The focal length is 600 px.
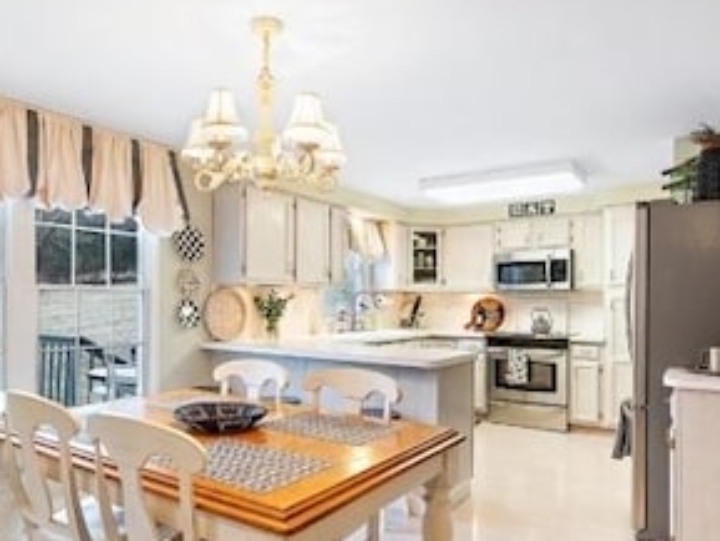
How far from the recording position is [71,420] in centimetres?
173

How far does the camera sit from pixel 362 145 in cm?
437

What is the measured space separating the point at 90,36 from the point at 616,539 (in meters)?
3.61

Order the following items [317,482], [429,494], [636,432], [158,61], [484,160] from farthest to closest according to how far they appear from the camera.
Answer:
[484,160] > [636,432] > [158,61] > [429,494] > [317,482]

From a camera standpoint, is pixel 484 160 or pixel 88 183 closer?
pixel 88 183

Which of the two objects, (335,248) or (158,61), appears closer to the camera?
(158,61)

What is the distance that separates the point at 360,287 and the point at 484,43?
161 inches

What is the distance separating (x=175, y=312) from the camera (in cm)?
428

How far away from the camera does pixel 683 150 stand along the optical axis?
441 cm

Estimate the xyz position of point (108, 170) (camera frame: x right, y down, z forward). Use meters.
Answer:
(-1.63, -0.63, 3.75)

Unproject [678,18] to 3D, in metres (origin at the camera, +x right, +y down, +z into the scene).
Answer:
(1.24, -0.99, 2.56)

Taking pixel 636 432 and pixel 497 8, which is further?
pixel 636 432

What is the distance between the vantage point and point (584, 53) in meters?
2.88

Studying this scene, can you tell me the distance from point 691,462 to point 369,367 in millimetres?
1842

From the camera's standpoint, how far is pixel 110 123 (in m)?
3.71

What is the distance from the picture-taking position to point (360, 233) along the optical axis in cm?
619

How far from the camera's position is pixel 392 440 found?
216 cm

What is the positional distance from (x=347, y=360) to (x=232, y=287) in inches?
49.7

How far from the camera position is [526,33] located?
2.65m

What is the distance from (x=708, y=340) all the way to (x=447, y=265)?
3.94 metres

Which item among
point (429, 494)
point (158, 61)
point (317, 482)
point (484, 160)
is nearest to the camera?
point (317, 482)

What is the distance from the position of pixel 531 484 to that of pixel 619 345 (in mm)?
2242

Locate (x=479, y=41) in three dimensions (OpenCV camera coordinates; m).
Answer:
(0.49, -0.98, 2.71)
